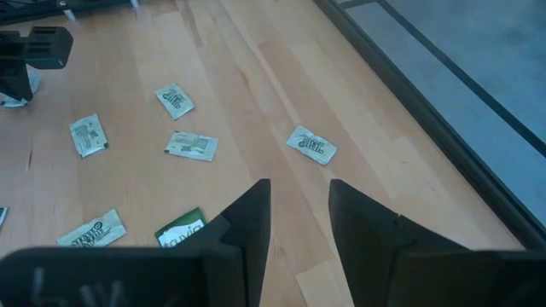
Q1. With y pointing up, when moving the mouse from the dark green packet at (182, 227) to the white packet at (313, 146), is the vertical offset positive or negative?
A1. positive

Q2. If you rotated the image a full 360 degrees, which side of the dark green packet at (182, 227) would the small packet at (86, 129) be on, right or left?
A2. left

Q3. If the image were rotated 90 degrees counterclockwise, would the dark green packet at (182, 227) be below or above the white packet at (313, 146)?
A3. below

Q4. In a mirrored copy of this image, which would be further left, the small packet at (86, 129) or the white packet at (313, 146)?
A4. the white packet

